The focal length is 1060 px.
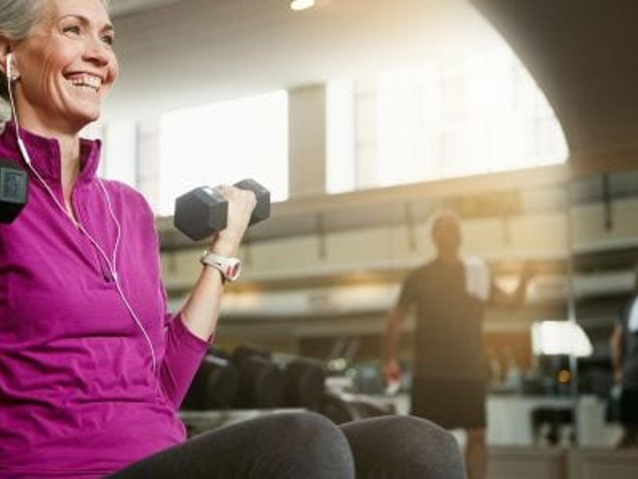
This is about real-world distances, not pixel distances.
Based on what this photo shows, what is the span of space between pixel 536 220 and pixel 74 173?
4161 millimetres

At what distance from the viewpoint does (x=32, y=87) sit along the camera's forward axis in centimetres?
112

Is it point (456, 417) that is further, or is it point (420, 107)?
point (420, 107)

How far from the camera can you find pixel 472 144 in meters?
5.32

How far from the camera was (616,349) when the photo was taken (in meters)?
4.72

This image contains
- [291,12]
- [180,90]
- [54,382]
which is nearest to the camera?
[54,382]

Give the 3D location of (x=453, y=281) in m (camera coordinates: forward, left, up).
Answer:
(3.80, -0.48, -0.15)

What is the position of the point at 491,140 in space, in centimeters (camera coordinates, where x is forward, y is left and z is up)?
(527, -85, 49)

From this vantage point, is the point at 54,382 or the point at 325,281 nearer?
the point at 54,382

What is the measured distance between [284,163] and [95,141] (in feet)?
12.7

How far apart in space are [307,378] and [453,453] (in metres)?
2.60

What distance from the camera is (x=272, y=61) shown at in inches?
160

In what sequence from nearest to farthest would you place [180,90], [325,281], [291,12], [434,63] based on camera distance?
[291,12] → [180,90] → [434,63] → [325,281]

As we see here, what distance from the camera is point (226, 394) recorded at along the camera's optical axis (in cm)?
352

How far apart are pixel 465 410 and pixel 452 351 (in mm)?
252

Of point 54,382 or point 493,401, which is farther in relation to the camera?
point 493,401

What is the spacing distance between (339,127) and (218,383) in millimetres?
1984

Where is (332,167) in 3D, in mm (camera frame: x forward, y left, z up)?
(5441, -66, 369)

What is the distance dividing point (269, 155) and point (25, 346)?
326 centimetres

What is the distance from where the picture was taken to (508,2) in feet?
11.9

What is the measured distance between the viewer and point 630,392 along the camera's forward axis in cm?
462

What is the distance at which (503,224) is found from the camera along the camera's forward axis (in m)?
5.16

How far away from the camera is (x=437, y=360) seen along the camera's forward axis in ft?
12.2
